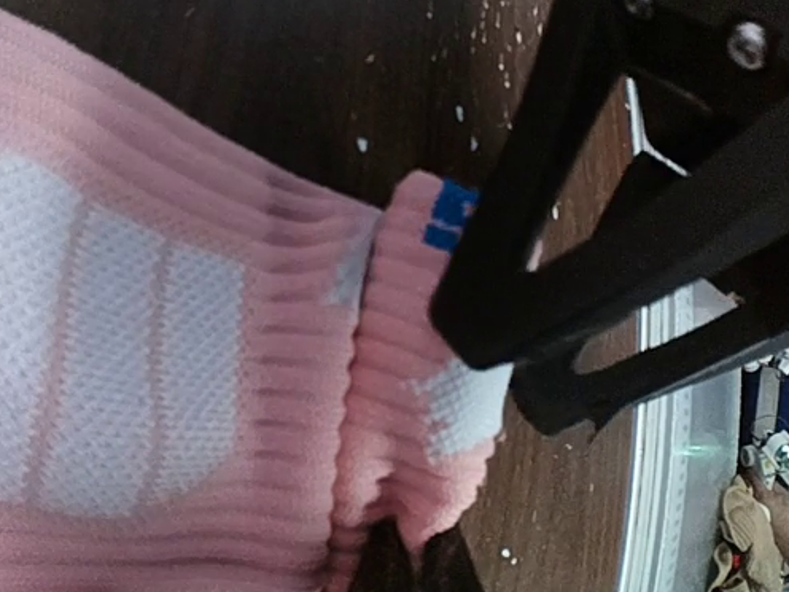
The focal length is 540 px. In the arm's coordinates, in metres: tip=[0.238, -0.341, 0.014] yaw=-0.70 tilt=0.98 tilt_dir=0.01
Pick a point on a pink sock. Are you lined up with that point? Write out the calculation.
Pink sock: pixel (158, 419)
Spot straight below the gripper: (366, 530)
Gap right in the image ~ -0.046 m
Gap up in the image ~ 0.028 m
Image right, in the arm's axes = (cos(yaw), sin(yaw)) = (cos(-0.70), sin(-0.70)) = (0.765, -0.644)
Image up, in the arm's axes = (-sin(yaw), cos(yaw)) = (0.644, 0.765)
Move = gap right * image right + gap up * image up = -0.046 * (0.765, -0.644) + 0.028 * (0.644, 0.765) = (-0.017, 0.051) m
New position = tip + move = (0.238, -0.341) + (-0.017, 0.051) = (0.221, -0.290) m
Length of the move = sqrt((-0.017)**2 + 0.051**2) = 0.054 m
Lined up (within 0.02 m)? 0.054 >= 0.02, so no
